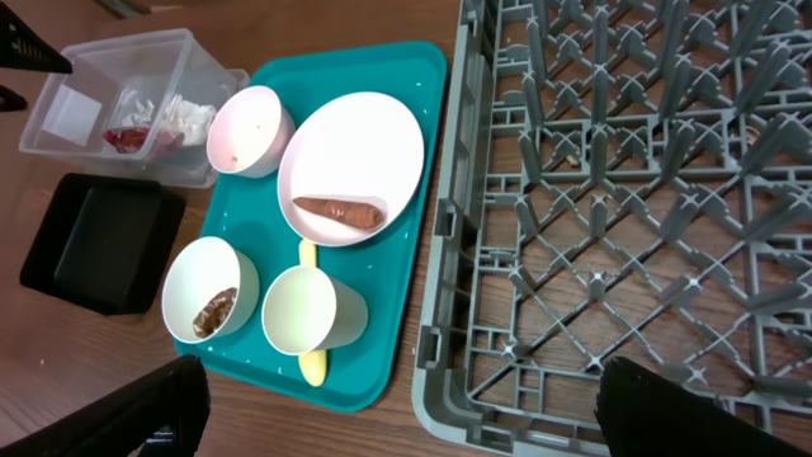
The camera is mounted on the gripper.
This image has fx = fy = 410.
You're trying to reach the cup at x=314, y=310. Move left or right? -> Easy: left.
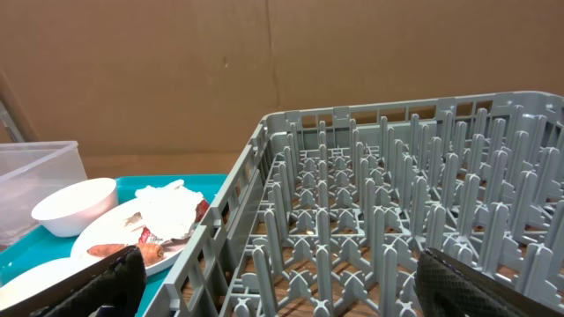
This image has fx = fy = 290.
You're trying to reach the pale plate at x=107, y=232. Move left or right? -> Easy: left.
